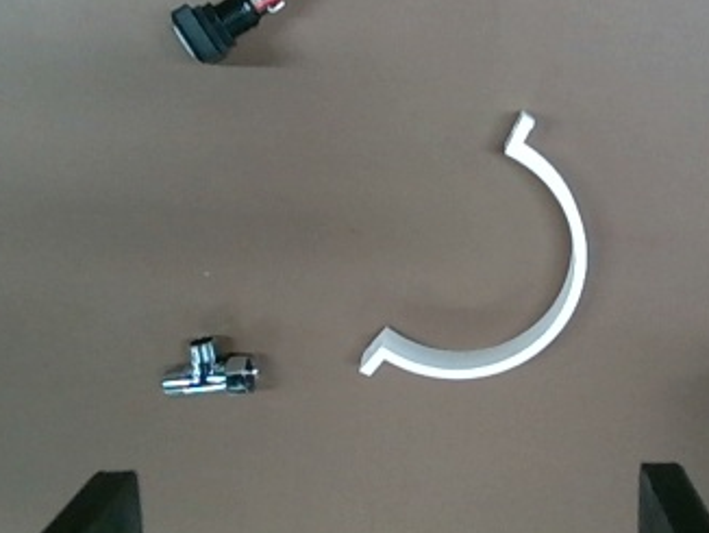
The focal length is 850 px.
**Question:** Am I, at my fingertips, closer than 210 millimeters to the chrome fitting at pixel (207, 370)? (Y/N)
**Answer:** N

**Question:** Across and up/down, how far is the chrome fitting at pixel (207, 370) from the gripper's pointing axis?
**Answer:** left by 147 millimeters; down by 105 millimeters

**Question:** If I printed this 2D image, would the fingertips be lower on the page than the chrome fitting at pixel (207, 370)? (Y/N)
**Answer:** Y

